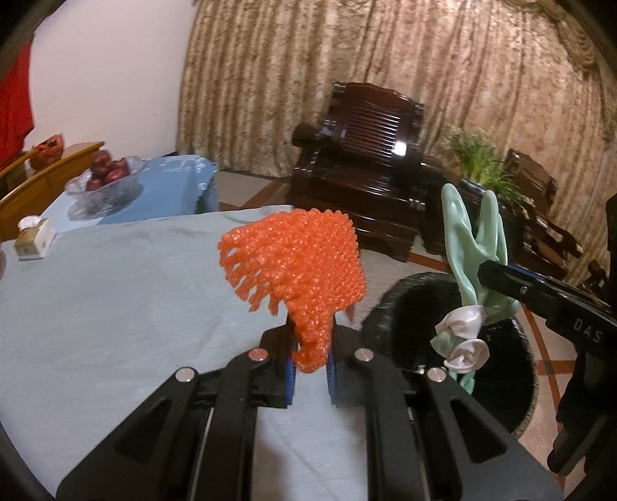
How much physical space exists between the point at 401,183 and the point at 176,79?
231.2 centimetres

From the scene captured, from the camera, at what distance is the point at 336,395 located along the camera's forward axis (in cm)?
7.0

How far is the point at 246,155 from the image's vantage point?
207.5 cm

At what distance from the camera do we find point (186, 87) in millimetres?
1716

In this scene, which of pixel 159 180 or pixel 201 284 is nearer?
pixel 201 284

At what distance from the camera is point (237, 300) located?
319 mm

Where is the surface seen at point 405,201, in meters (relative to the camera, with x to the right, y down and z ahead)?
(0.512, -0.279, 1.195)

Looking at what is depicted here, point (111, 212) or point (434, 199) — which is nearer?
point (111, 212)

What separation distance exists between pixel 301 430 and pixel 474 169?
5.578 ft

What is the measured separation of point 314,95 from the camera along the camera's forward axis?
166.4 centimetres

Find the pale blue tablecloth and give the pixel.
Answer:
[96,308]

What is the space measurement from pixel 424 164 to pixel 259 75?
5.332ft

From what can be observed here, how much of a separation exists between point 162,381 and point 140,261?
227 mm

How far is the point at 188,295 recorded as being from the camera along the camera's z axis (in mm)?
306

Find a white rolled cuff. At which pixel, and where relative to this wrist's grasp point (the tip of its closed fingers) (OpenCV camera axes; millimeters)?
(474,352), offset (101, 27, -20)

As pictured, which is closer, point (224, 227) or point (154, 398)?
point (154, 398)

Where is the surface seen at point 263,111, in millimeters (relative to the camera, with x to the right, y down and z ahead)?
(-416, -1264, 1827)

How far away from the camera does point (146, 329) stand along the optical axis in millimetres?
246

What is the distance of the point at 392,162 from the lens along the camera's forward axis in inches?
62.62
